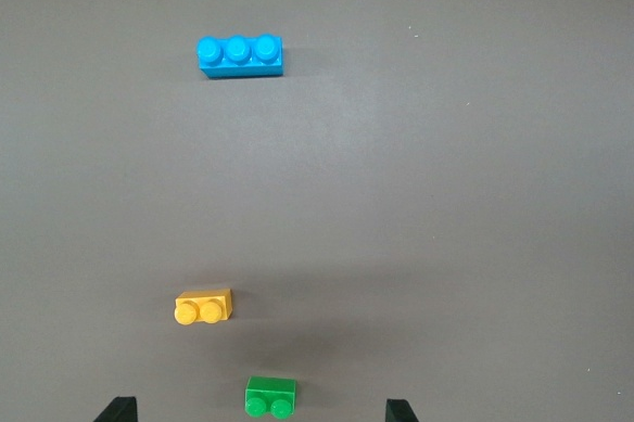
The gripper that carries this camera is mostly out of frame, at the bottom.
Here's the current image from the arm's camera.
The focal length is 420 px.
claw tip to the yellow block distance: 37.1 centimeters
